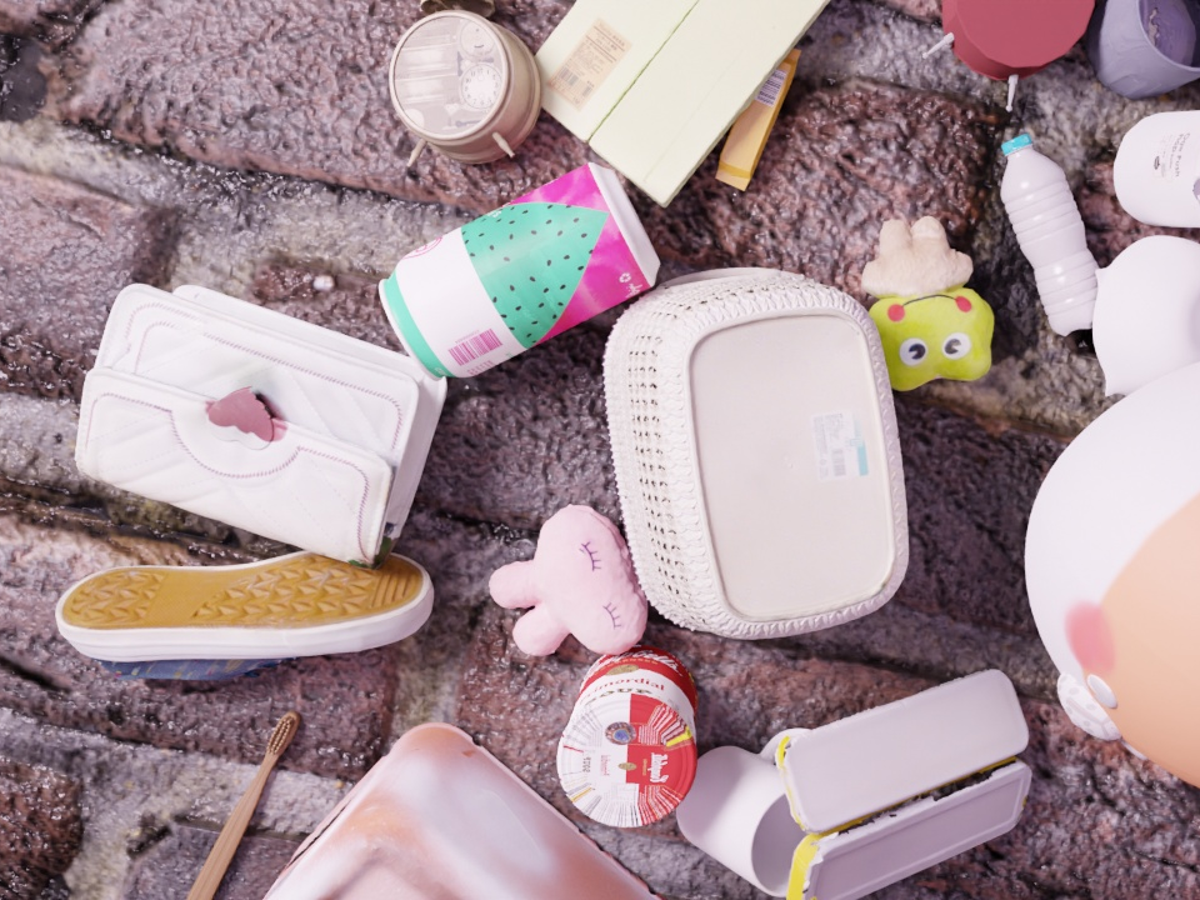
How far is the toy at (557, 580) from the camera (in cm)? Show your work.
Edge pixels: (489, 592), (643, 592)
Real size ≈ 10.6 cm
Size in the image = 643 − 489 = 154 px
Focal length ≈ 1150 px
Depth = focal length × real size / size in the image = 1150 × 10.6 / 154 = 79.2 cm
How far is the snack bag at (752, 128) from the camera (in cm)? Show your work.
Edge pixels: (792, 49), (734, 188)
Real size ≈ 10.2 cm
Size in the image = √((792 − 734)² + (188 − 49)²) = 151 px
Depth = focal length × real size / size in the image = 1150 × 10.2 / 151 = 77.7 cm
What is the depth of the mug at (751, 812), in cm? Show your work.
Edge pixels: (782, 731), (782, 897)
Real size ≈ 11.4 cm
Size in the image = 897 − 731 = 166 px
Depth = focal length × real size / size in the image = 1150 × 11.4 / 166 = 79.0 cm
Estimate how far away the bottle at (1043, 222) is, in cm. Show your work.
Edge pixels: (1014, 137), (1087, 330)
Real size ≈ 14.1 cm
Size in the image = √((1087 − 1014)² + (330 − 137)²) = 206 px
Depth = focal length × real size / size in the image = 1150 × 14.1 / 206 = 78.7 cm
